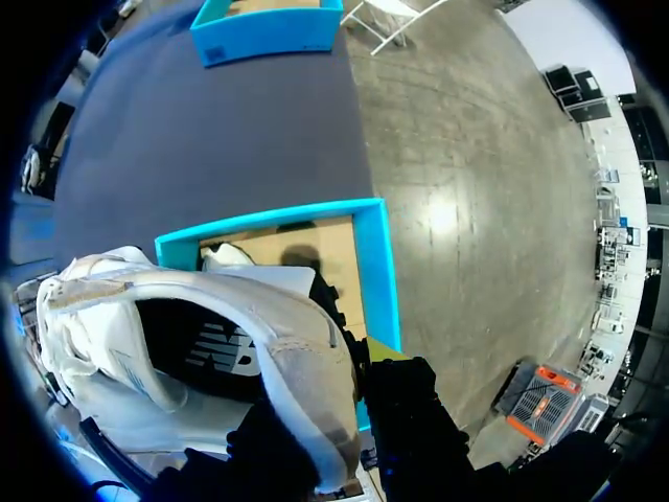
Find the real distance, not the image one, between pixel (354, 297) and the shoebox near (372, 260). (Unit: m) Looks like 0.115 m.
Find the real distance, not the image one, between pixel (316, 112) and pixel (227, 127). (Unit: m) Looks like 0.177 m.
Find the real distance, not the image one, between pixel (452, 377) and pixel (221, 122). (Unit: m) Looks like 2.169 m.
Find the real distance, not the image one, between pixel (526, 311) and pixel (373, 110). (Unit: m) Looks like 2.482 m.
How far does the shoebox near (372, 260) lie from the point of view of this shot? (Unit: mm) I'd estimate 327 mm.
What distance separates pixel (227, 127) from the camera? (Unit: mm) The camera is 320 mm from pixel (227, 127).
